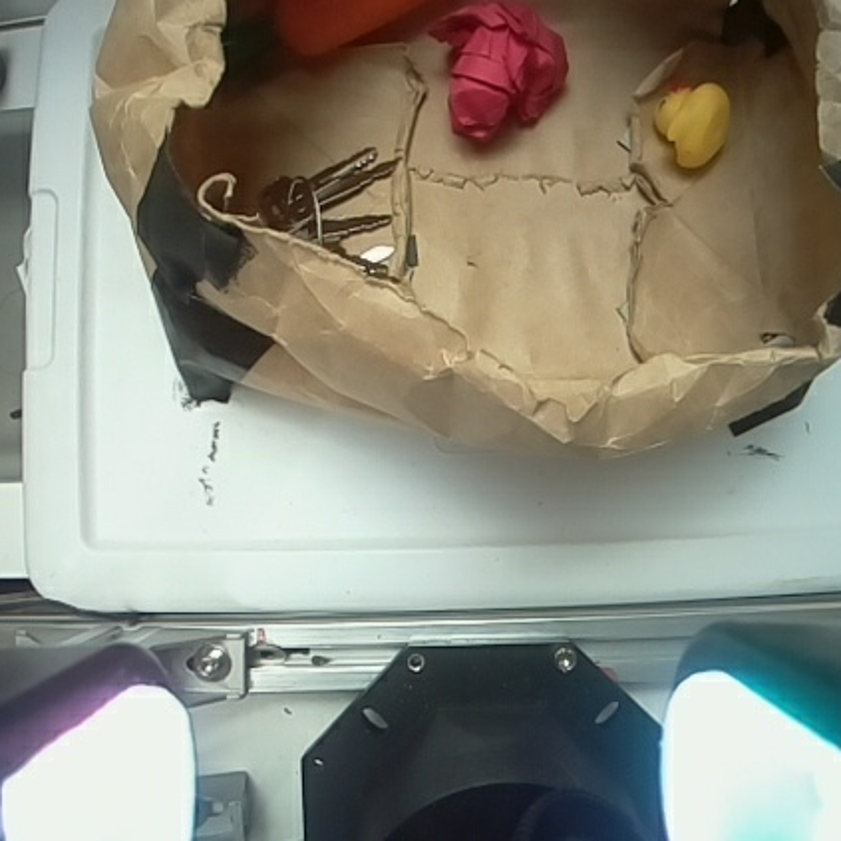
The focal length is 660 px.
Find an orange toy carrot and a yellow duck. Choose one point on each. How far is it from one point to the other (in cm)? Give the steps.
Orange toy carrot: at (331, 6), depth ≈ 26.6 cm
Yellow duck: at (694, 116), depth ≈ 26.8 cm
Gap in the image plane ≈ 16.0 cm
Depth gap = 26.8 - 26.6 = 0.2 cm
Straight-line distance = sqrt(gap in the image plane^2 + depth gap^2) = sqrt(16.0^2 + 0.2^2) = 16.0 cm
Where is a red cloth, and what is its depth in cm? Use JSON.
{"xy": [507, 56], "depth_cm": 25.3}
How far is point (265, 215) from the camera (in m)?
0.289
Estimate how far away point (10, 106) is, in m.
0.312
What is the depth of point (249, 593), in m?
0.281
